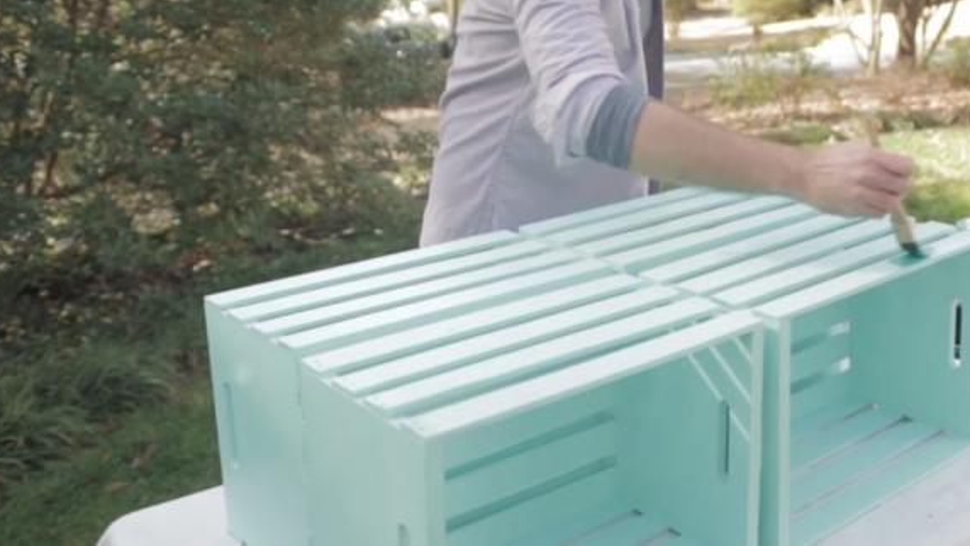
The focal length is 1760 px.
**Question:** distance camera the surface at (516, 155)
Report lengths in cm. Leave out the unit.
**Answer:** 244

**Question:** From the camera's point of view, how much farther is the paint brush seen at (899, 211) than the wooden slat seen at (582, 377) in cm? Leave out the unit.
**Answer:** 30

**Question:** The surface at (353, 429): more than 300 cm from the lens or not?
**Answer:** nope

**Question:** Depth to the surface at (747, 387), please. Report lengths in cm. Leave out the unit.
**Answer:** 186

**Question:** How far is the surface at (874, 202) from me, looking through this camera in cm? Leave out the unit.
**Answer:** 201

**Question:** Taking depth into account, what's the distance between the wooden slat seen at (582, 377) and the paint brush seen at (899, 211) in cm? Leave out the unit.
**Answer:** 51

